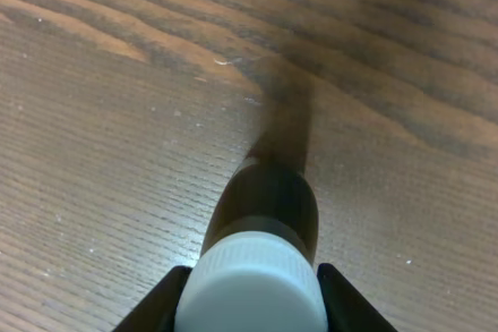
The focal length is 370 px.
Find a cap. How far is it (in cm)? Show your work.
Position in the image: (250, 307)
Endpoints: (182, 294), (320, 294)
Size in pixels = 320 - 182 = 138 px
Real size: about 2.9 cm
Depth = focal length * real size / size in pixels = 370 * 2.9 / 138 = 7.8 cm
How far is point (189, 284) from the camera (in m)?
0.077
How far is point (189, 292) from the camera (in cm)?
7.5
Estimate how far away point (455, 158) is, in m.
0.168
